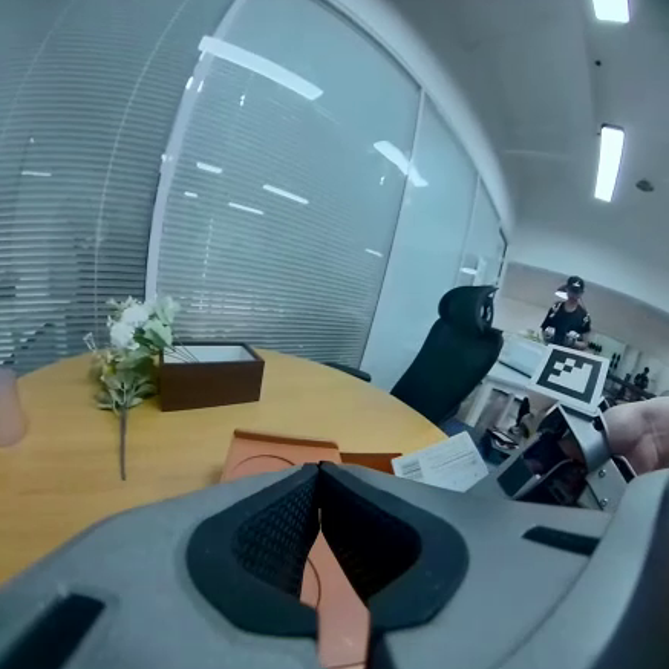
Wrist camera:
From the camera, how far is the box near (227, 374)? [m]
Approximately 0.426 m
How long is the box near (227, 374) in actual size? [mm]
Approximately 197 mm
